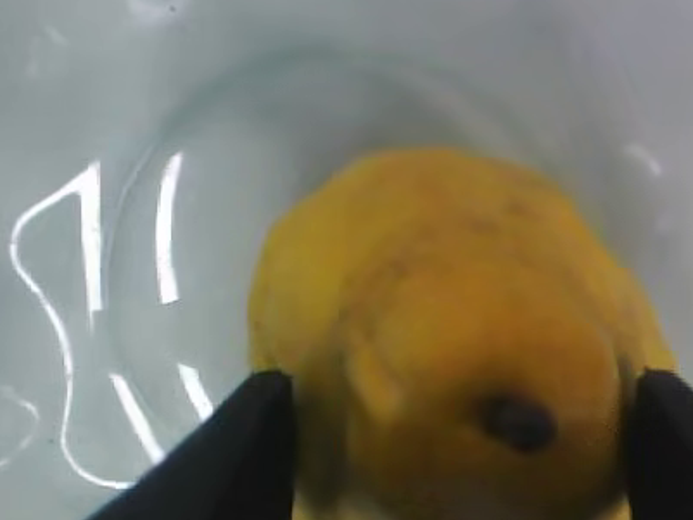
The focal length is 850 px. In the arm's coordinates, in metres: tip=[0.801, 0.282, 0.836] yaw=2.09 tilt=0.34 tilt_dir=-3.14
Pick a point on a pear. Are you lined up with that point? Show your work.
Pear: at (457, 386)
Spot straight below the gripper: (463, 435)
Error right in the image ≈ -0.005 m
Error up in the image ≈ 0.012 m
Image right, in the arm's axes = (cos(yaw), sin(yaw)) = (cos(2.09), sin(2.09)) = (-0.496, 0.868)
Image up, in the arm's axes = (-sin(yaw), cos(yaw)) = (-0.868, -0.496)
Move = error right * image right + error up * image up = -0.005 * (-0.496, 0.868) + 0.012 * (-0.868, -0.496) = (-0.008, -0.010) m
Target = tip + move = (0.801, 0.282) + (-0.008, -0.010) = (0.793, 0.272) m
Length of the move = sqrt((-0.008)^2 + (-0.010)^2) = 0.013 m
Lined up (within 0.02 m)? 0.013 < 0.02, so yes
